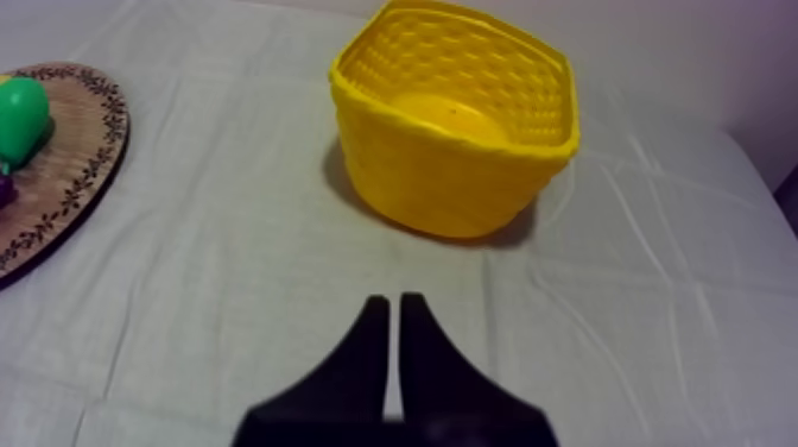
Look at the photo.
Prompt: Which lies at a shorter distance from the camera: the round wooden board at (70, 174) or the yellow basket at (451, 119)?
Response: round wooden board

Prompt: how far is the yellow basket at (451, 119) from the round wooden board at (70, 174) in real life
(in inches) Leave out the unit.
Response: 14.3

